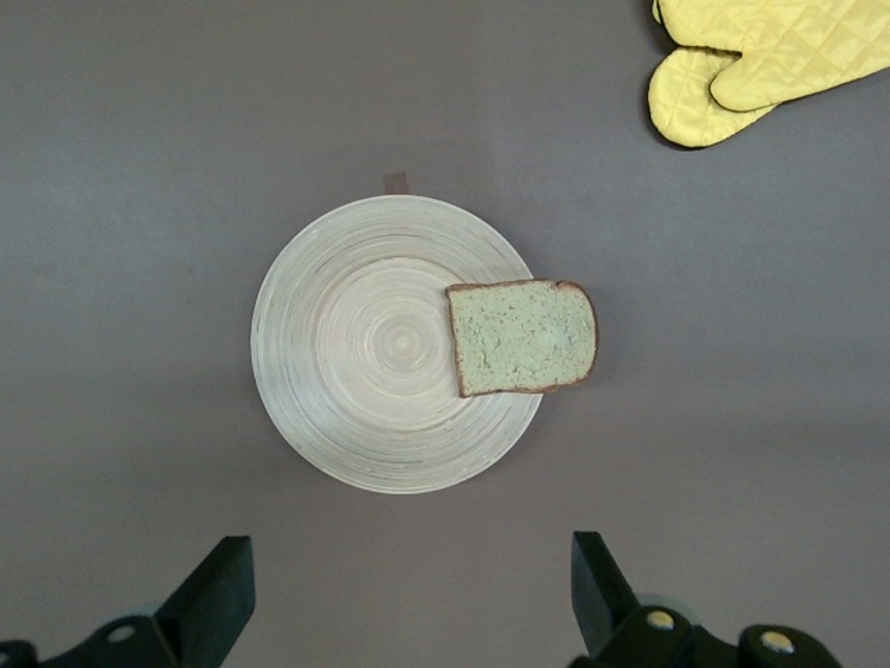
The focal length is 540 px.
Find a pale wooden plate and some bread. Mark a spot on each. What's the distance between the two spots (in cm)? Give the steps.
Pale wooden plate: at (362, 362), depth ~ 56.9 cm
Bread: at (526, 338), depth ~ 52.6 cm
Offset across the image ~ 16.8 cm
Depth offset = 56.9 - 52.6 = 4.3 cm
Total distance = sqrt(offset across the image**2 + depth offset**2) = sqrt(16.8**2 + 4.3**2) = 17.3 cm
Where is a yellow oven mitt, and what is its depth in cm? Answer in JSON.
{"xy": [758, 63], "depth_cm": 51.9}
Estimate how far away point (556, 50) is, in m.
0.54
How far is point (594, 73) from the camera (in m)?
0.54
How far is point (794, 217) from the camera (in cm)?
55.7
